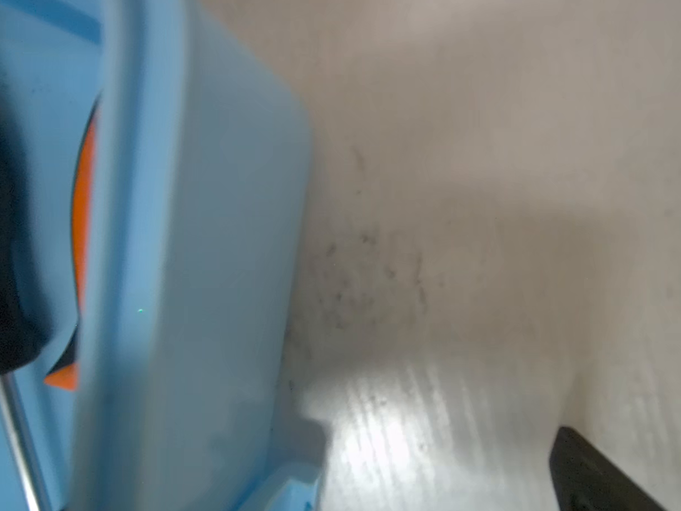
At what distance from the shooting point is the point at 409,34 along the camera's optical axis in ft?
0.32

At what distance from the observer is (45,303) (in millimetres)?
139

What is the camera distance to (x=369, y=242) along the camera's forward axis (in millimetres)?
108

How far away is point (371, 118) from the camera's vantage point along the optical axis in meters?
0.10

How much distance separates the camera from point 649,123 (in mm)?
90

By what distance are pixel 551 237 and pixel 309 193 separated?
2.65 inches

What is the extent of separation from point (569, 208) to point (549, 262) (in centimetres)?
1.4

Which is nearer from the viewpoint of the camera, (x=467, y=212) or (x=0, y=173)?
(x=467, y=212)

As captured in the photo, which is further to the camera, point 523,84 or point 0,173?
point 0,173

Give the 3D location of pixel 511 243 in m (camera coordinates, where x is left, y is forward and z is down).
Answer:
(-0.046, 0.100, -0.003)

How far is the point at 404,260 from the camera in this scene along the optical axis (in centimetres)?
10.7

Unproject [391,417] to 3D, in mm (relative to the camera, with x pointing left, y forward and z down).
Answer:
(-15, 113, 45)

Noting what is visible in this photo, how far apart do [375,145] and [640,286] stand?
0.251 ft

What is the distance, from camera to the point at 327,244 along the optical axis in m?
0.11

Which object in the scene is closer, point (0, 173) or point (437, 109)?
point (437, 109)

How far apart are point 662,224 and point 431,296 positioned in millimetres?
59

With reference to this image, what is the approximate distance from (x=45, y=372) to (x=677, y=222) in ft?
0.67

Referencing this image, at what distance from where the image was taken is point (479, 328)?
4.11 inches

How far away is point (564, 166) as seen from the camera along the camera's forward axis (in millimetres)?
95

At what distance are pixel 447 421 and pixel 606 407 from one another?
0.04 metres

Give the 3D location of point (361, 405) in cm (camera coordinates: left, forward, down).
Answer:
(-0.7, 11.4, 4.2)
